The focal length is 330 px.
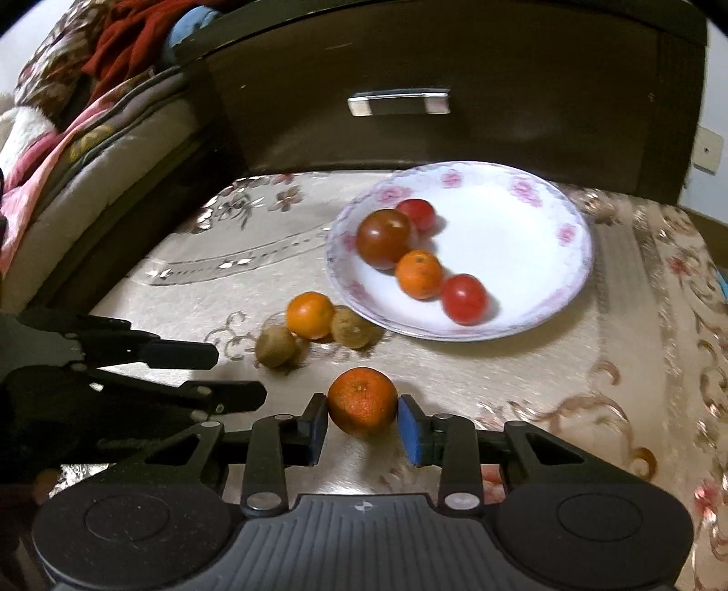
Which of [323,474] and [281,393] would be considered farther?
[281,393]

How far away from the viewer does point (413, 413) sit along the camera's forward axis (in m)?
0.109

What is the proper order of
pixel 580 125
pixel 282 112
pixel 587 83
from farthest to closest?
pixel 282 112, pixel 580 125, pixel 587 83

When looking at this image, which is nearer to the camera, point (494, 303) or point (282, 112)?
point (494, 303)

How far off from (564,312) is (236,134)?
1.303 ft

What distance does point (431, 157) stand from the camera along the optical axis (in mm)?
290

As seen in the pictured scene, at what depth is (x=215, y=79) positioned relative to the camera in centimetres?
28.7

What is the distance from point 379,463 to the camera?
0.163 meters

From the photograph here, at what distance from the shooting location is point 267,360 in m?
0.205

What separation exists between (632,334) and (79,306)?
48.9 cm

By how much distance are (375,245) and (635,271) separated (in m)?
0.193

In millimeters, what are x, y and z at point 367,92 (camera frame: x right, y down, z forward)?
(2, -208, 256)

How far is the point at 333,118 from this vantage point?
293 mm

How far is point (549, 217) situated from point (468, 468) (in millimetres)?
212

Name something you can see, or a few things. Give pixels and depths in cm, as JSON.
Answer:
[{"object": "plate", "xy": [537, 227], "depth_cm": 21.8}]

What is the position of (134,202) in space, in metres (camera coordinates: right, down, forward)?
(-0.281, -0.144, 0.321)

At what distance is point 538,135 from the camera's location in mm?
227

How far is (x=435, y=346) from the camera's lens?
0.198 metres
